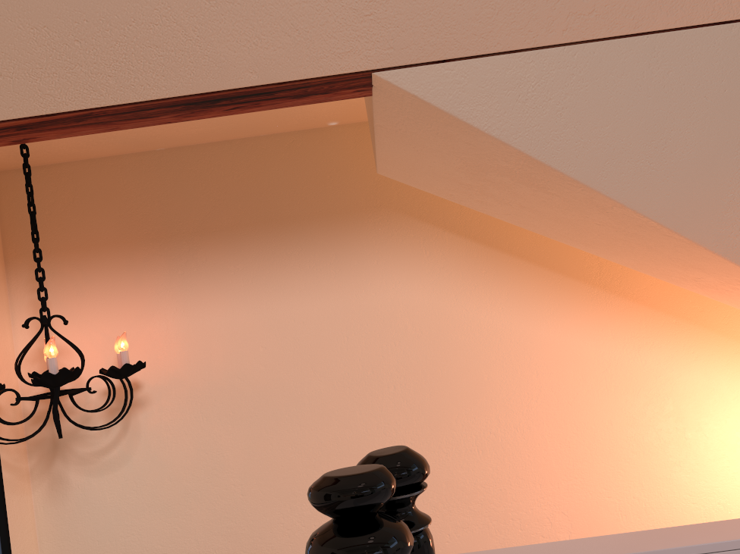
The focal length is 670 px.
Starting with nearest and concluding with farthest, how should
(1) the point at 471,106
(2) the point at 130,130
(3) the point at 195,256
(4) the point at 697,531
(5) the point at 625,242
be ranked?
(4) the point at 697,531, (1) the point at 471,106, (5) the point at 625,242, (2) the point at 130,130, (3) the point at 195,256

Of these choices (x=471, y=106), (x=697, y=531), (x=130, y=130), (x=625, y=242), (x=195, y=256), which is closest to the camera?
(x=697, y=531)

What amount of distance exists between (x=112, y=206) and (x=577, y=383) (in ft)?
6.42

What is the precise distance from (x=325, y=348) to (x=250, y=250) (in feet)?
1.61

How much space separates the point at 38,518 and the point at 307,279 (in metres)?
1.40

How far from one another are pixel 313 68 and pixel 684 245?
98 cm

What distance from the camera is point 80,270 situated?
2.66 meters

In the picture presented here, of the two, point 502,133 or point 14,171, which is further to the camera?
point 14,171

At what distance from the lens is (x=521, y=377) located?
2.58 meters

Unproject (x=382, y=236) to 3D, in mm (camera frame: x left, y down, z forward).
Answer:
(-48, -157, 2651)

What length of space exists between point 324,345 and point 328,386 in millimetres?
156

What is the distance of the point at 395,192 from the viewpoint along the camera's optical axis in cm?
267

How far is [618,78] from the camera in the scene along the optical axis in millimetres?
1375

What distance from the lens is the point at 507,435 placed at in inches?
101

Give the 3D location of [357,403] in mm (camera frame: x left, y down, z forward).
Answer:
(47, 491, 2586)

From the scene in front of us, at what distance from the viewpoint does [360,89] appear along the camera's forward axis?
142 cm

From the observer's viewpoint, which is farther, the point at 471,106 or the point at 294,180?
the point at 294,180

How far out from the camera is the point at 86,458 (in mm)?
2595

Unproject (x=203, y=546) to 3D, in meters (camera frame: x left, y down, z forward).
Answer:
(0.65, 1.05, 2.57)

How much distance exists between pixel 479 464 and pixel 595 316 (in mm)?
728

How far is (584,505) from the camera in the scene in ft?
8.33

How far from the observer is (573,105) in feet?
4.58

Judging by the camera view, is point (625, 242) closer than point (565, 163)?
No
